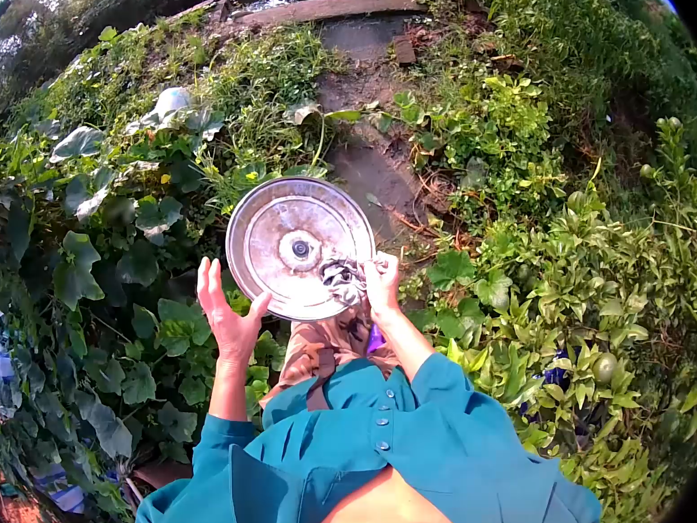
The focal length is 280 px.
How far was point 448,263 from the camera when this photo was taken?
1029 millimetres

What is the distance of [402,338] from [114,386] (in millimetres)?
1134

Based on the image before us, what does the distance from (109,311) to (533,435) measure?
1597mm

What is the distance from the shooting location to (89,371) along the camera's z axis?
67.9cm

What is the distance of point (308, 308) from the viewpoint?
1.480ft

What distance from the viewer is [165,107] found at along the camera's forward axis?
0.993 m

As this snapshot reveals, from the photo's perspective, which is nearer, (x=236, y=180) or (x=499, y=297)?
(x=499, y=297)

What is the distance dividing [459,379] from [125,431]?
4.058 feet

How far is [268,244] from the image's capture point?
465 mm

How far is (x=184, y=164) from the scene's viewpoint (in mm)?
1133

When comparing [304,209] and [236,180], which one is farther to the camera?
[236,180]

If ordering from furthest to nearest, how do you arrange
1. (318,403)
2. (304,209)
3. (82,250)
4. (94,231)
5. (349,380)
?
(94,231) > (82,250) > (304,209) > (349,380) > (318,403)

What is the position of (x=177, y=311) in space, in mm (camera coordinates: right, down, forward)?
(-669, 201, 924)

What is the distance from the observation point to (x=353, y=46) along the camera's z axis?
1.433 m

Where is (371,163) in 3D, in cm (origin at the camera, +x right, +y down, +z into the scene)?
(12.0, -49.9, 134.9)

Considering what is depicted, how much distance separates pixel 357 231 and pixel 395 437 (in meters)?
0.380

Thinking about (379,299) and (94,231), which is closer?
(379,299)

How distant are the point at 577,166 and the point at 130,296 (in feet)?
8.692

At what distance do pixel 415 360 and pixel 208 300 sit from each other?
308mm

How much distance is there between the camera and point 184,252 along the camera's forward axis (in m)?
1.180

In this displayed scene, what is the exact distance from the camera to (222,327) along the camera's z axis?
1.103 feet

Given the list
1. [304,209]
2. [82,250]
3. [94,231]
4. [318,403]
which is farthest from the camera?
[94,231]

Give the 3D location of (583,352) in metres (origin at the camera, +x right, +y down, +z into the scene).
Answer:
(0.429, 0.166, 0.343)
